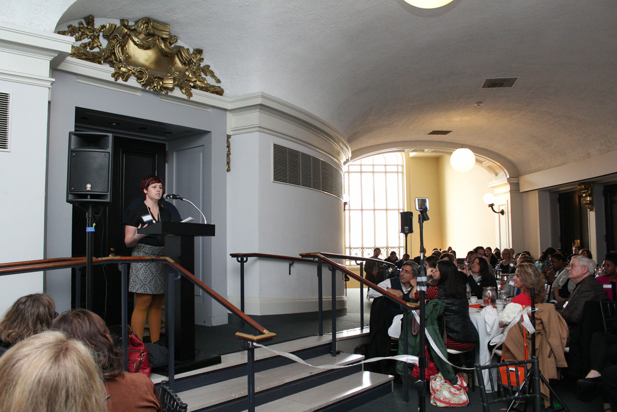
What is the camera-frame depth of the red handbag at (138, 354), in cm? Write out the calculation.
Edges: (130, 327), (129, 372)
Real size across the view ≈ 29.0 cm
Size in pixels = √((130 − 129)² + (372 − 327)²) = 45 px
Focal length ≈ 470 px
Depth = focal length × real size / size in pixels = 470 × 29.0 / 45 = 302.9 cm
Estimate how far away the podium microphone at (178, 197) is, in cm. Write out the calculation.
Edges: (165, 194), (206, 219)
Real size across the view ≈ 37.9 cm
Size in pixels = √((206 − 165)² + (219 − 194)²) = 48 px
Depth = focal length × real size / size in pixels = 470 × 37.9 / 48 = 371.1 cm
